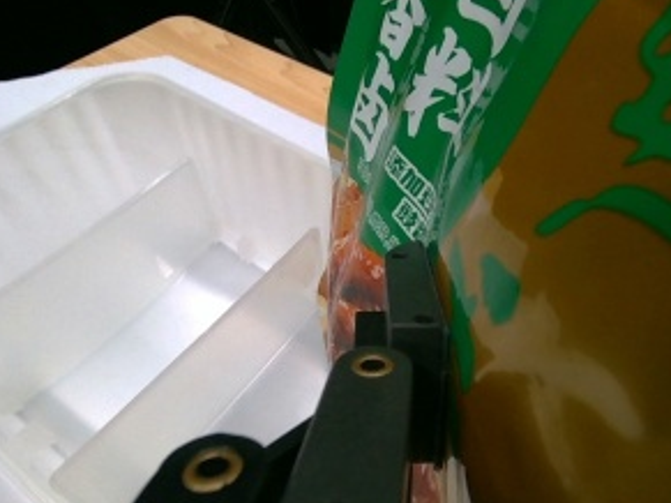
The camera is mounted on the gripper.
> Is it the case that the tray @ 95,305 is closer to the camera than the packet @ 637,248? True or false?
false
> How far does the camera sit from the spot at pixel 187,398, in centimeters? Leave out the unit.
19.2
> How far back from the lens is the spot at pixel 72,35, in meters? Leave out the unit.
1.117
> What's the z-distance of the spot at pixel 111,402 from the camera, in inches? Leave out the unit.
9.2
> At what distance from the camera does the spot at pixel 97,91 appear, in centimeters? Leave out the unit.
23.1
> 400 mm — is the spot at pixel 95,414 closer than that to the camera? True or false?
true
